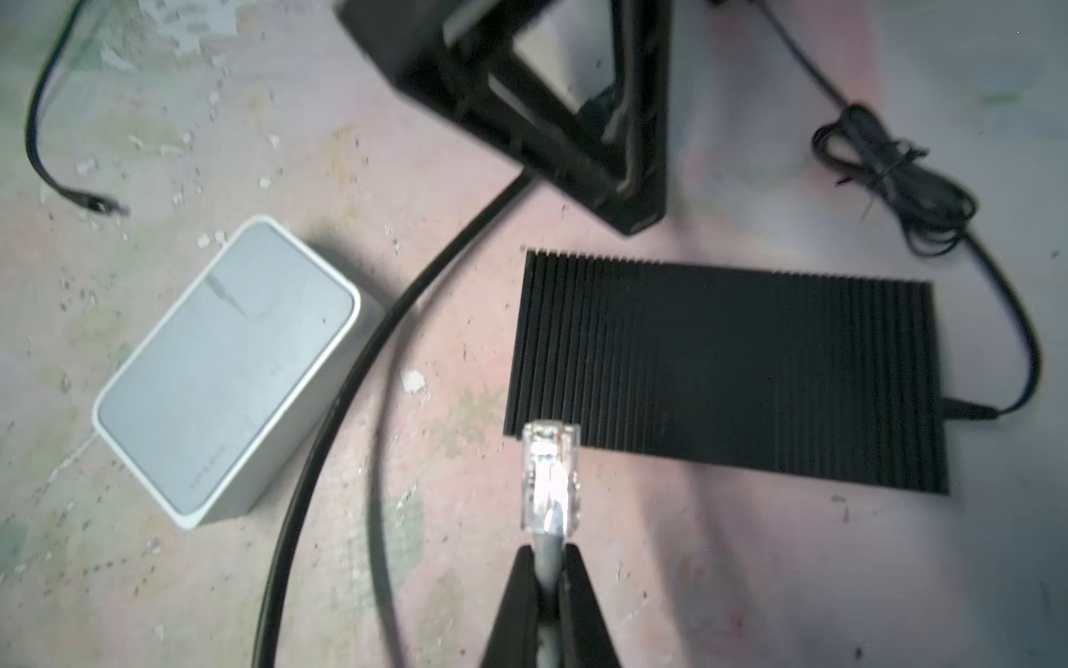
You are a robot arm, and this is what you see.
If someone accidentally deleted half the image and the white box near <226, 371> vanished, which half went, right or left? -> Left
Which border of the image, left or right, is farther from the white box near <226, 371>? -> Right
